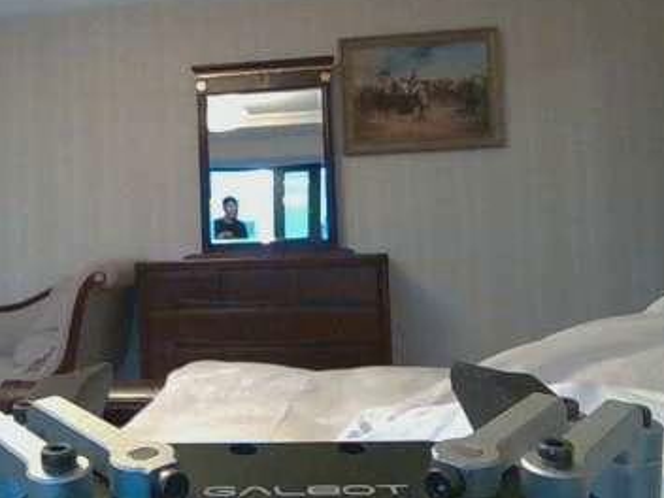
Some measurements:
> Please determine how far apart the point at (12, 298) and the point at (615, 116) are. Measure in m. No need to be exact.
about 3.2m
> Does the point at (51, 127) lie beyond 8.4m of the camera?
no
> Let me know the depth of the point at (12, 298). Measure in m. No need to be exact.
about 3.8m
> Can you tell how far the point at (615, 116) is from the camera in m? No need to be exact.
about 3.8m
